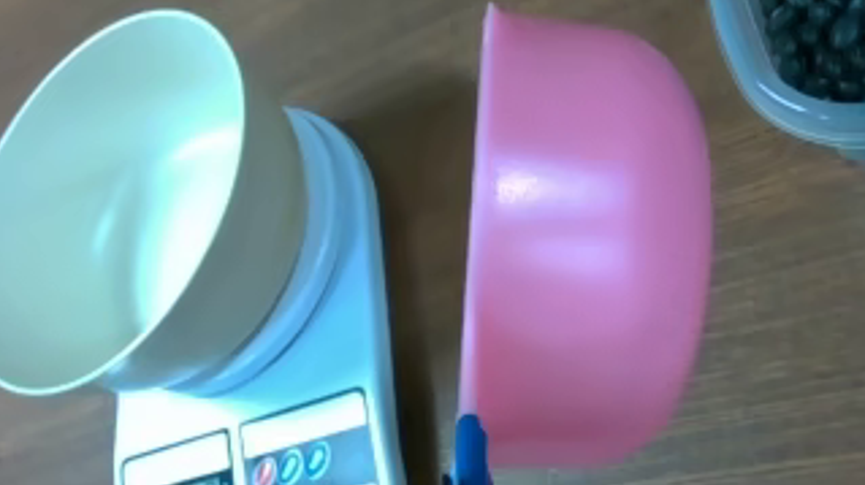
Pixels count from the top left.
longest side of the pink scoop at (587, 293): 6 cm.
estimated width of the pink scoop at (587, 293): 3 cm.
